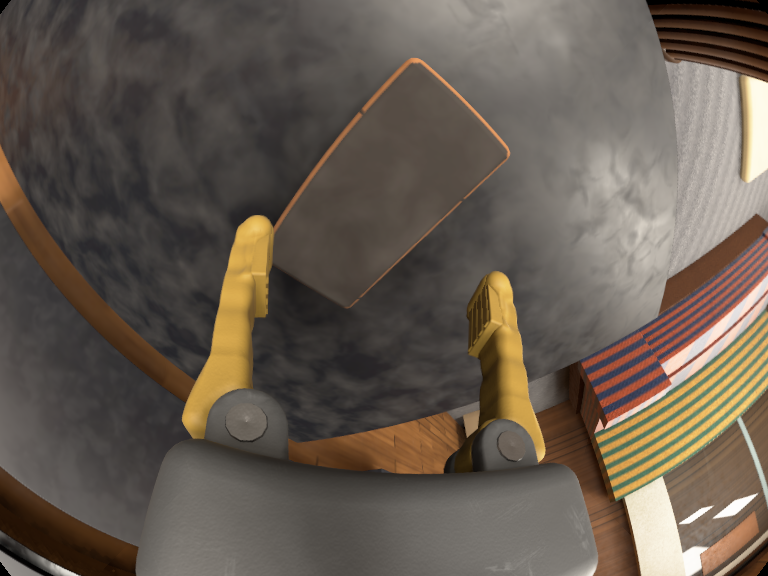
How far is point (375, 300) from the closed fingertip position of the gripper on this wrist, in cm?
11.2

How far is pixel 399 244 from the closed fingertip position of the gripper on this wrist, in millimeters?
46

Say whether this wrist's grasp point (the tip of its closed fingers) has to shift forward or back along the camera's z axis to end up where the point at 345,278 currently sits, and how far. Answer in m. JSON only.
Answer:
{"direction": "forward", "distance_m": 0.057}

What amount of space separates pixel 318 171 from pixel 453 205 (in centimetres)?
8.0

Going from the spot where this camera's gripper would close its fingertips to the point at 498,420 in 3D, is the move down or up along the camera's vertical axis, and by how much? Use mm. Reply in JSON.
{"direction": "down", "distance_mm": 46}

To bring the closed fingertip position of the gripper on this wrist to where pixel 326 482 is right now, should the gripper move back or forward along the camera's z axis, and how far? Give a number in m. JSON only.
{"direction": "back", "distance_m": 0.099}

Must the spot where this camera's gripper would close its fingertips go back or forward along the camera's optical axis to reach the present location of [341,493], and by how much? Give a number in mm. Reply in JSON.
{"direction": "back", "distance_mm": 100}

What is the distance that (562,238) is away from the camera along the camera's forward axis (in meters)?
0.205

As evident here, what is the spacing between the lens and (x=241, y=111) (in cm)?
14.4

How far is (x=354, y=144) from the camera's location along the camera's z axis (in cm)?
13.7

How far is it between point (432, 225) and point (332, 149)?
0.074 m

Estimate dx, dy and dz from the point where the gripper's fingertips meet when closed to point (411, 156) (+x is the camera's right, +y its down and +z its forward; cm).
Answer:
(1.7, -6.1, 0.6)

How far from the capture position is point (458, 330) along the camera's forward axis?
0.270 m

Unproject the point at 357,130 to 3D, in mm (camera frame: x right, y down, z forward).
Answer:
(-14, -82, 132)

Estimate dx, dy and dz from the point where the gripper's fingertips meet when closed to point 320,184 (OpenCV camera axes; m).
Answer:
(-0.033, -0.048, 0.015)

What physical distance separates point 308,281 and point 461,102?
14.9 centimetres

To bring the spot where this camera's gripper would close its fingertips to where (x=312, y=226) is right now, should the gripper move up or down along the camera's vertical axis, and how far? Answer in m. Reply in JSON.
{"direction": "up", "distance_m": 0.027}

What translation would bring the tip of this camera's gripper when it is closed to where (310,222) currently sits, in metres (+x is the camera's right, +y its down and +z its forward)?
(-0.042, -0.030, 0.030)

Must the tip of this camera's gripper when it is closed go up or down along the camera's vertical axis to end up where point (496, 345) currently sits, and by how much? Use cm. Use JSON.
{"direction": "down", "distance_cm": 3.2}

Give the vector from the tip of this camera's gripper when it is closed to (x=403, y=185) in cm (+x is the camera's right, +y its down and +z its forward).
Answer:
(1.3, -4.7, 1.7)
